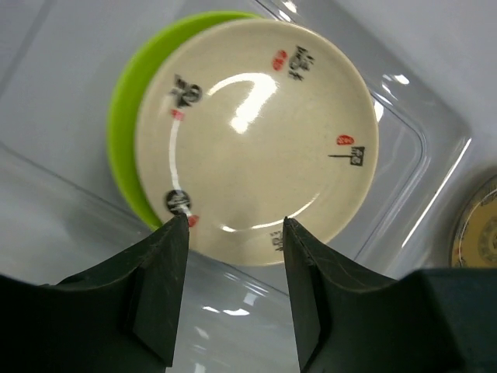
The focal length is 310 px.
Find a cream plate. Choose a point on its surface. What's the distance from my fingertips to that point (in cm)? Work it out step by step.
Where the fingertips would meet: pixel (237, 224), depth ≈ 14.9 cm
Cream plate: pixel (252, 132), depth ≈ 19.7 cm
Ahead = object depth − fingertip depth = 19.7 − 14.9 = 4.8 cm
Right of the fingertips ≈ 0.8 cm
Down from the fingertips ≈ -5.4 cm
Total distance = √(ahead² + right² + down²) = √(4.8² + 0.8² + (-5.4)²) = 7.3 cm
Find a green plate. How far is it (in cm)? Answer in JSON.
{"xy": [128, 124], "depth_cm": 17.5}
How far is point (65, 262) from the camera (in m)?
0.219
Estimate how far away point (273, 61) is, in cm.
18.5
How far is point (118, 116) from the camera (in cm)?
17.0
